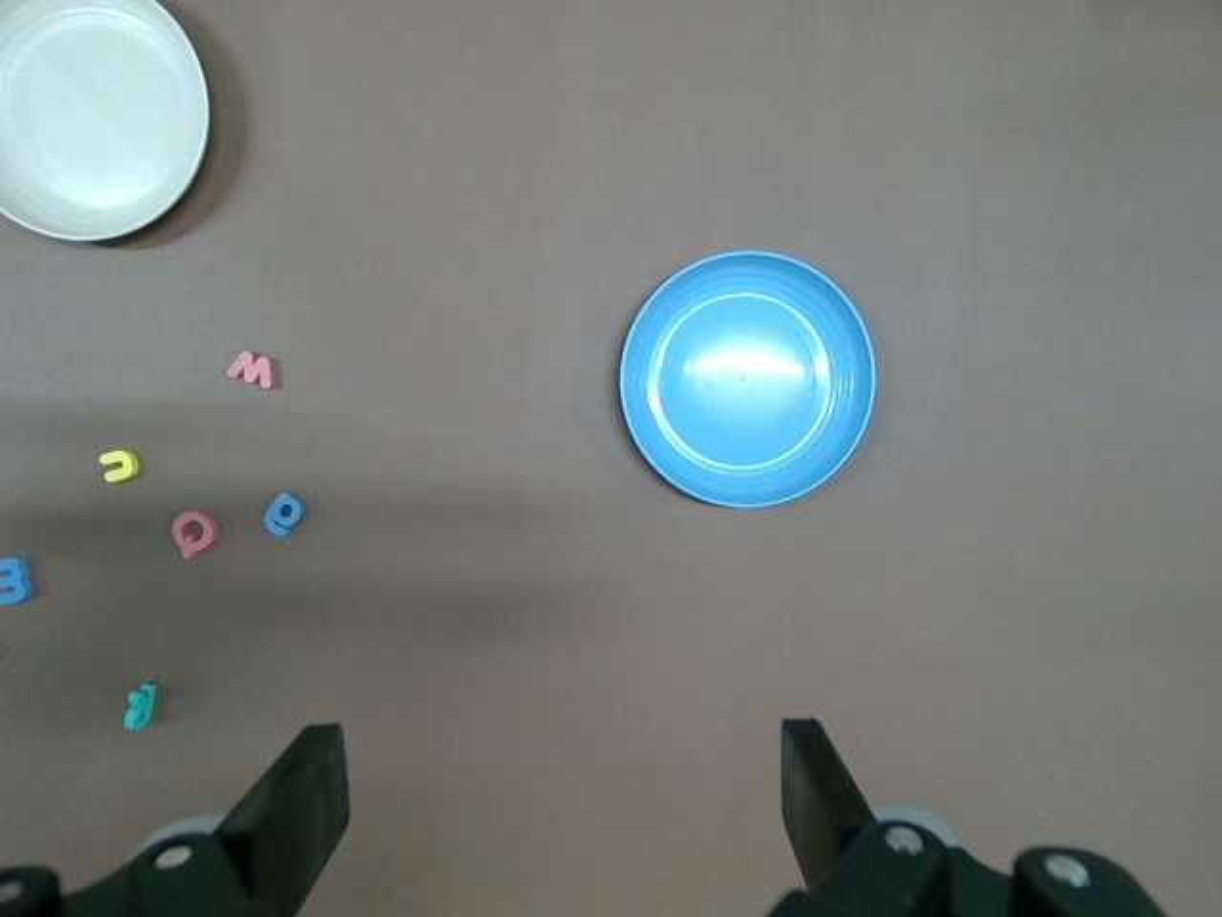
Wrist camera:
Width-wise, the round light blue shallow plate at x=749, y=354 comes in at 19.5 centimeters.
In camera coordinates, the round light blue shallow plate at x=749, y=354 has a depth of 58.5 centimeters.
